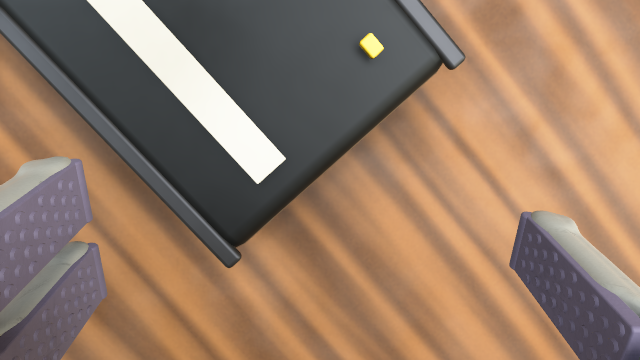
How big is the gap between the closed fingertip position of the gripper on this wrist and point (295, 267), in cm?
10.8

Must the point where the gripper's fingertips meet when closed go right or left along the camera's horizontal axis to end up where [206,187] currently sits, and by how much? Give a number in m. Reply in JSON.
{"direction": "left", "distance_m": 0.041}

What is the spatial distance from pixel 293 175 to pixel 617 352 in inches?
4.63

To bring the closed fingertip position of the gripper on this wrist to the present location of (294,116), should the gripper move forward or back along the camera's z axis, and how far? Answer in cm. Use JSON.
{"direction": "forward", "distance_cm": 4.3}

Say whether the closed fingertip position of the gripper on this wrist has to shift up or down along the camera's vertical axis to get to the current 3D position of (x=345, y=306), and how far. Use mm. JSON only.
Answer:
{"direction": "down", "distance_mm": 51}

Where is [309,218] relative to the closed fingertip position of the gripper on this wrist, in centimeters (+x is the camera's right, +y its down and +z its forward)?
(-0.2, 0.4, 10.0)

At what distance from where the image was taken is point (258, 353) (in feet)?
0.789

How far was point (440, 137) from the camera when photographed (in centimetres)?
22.8

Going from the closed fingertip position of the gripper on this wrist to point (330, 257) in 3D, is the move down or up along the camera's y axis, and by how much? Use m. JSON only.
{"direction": "down", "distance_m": 0.024}

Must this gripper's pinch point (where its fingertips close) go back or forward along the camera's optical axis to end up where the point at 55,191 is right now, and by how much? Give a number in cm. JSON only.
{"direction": "back", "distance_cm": 2.2}

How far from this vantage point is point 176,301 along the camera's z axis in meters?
0.236

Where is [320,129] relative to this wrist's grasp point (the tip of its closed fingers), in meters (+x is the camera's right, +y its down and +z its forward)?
(0.004, -0.035, 0.044)

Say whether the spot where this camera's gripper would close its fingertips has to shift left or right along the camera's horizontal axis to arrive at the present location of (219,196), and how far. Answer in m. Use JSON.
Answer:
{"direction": "left", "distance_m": 0.036}

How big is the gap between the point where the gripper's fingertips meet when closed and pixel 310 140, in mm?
54

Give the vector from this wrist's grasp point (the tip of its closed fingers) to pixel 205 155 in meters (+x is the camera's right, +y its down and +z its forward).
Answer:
(-0.041, -0.025, 0.045)

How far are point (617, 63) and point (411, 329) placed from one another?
0.556ft

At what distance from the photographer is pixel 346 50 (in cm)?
17.3

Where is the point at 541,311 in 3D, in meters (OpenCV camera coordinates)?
(0.117, 0.070, 0.241)

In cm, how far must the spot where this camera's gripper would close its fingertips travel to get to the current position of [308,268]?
10.8

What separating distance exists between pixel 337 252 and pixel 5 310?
6.06 inches
